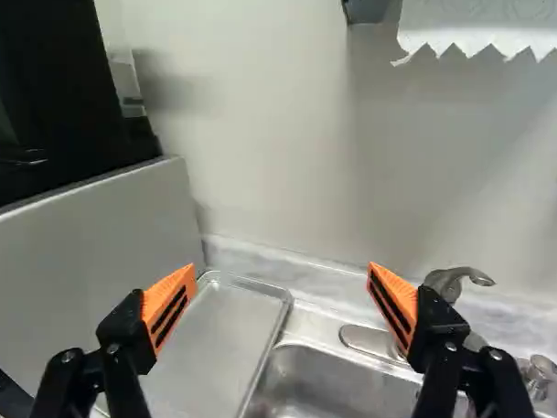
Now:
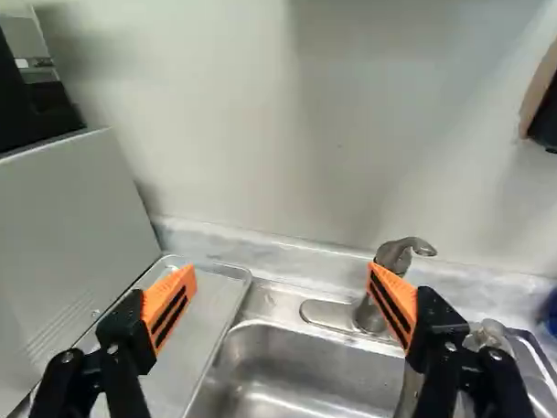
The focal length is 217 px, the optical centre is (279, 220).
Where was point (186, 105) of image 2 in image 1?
[245, 138]
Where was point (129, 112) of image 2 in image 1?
[194, 143]
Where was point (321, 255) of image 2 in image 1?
[361, 280]
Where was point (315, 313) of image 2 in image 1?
[354, 338]
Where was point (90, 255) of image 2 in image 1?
[153, 267]
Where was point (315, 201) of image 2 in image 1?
[358, 227]
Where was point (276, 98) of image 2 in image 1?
[329, 134]
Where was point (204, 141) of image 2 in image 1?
[257, 169]
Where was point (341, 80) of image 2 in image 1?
[392, 121]
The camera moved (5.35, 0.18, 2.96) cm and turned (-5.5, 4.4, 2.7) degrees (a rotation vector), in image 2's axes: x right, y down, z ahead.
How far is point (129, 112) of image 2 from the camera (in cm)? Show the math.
Same point in image 1: (194, 143)
Lens distortion: small
Corrected for the turn = (194, 143) rotated by (5.5, -4.4, -2.7) degrees = (166, 120)
Disparity in x = 166 - 129 = 37 px
Pixels from centre = 166 - 279 = -113 px
Depth = (focal length * move right - pixels from centre * move ahead) / disparity = (217 * 5.35 - (-113) * 2.96) / 37 = (1160.95 - (-334.48)) / 37 = 1495.43 / 37 = 40.4 cm
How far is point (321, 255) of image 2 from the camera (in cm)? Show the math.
Same point in image 1: (361, 280)
Lens distortion: small
Corrected for the turn = (361, 280) rotated by (5.5, -4.4, -2.7) degrees = (343, 254)
Disparity in x = 343 - 321 = 22 px
Pixels from centre = 343 - 279 = 64 px
Depth = (focal length * move right - pixels from centre * move ahead) / disparity = (217 * 5.35 - 64 * 2.96) / 22 = (1160.95 - 189.44) / 22 = 971.51 / 22 = 44.2 cm
